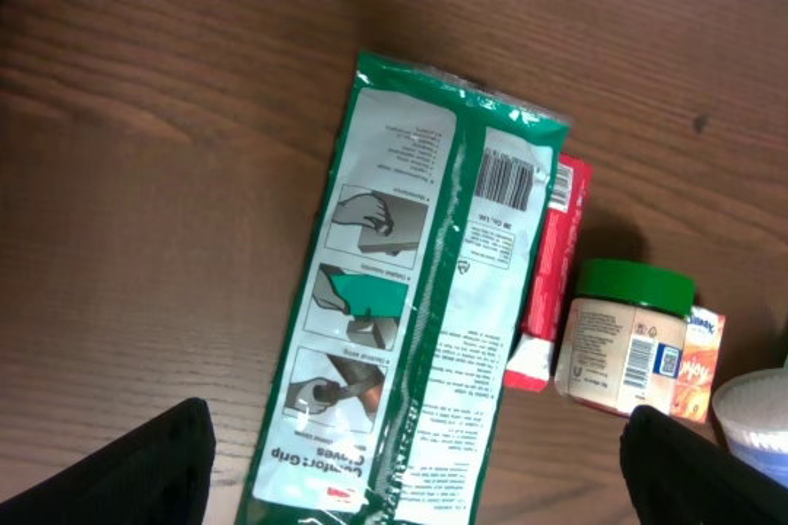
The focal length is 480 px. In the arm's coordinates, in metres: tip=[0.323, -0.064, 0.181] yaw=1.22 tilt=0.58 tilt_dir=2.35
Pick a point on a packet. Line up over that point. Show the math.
Packet: at (380, 423)
Going straight down, the gripper lands at: (337, 342)
Gap right in the image ≈ 0.025 m
Gap up in the image ≈ -0.045 m
Image right, in the arm's axes = (cos(yaw), sin(yaw)) = (cos(1.22), sin(1.22)) = (0.344, 0.939)
Image up, in the arm's axes = (-sin(yaw), cos(yaw)) = (-0.939, 0.344)
Move = gap right · image right + gap up · image up = 0.025 · (0.344, 0.939) + (-0.045) · (-0.939, 0.344) = (0.051, 0.008) m
Target = tip + move = (0.323, -0.064) + (0.051, 0.008) = (0.374, -0.056) m
Length of the move = √(0.051² + 0.008²) = 0.052 m
Lined up before moving (within 0.02 m)? 0.052 ≥ 0.02, so no
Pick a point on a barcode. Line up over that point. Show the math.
Barcode: at (505, 174)
Going straight down, the gripper lands at: (337, 342)
Gap right in the image ≈ 0.099 m
Gap up in the image ≈ 0.101 m
Image right, in the arm's axes = (cos(yaw), sin(yaw)) = (cos(1.22), sin(1.22)) = (0.344, 0.939)
Image up, in the arm's axes = (-sin(yaw), cos(yaw)) = (-0.939, 0.344)
Move = gap right · image right + gap up · image up = 0.099 · (0.344, 0.939) + 0.101 · (-0.939, 0.344) = (-0.061, 0.128) m
Target = tip + move = (0.323, -0.064) + (-0.061, 0.128) = (0.262, 0.064) m
Length of the move = √((-0.061)² + 0.128²) = 0.142 m
Lined up before moving (within 0.02 m)? 0.142 ≥ 0.02, so no
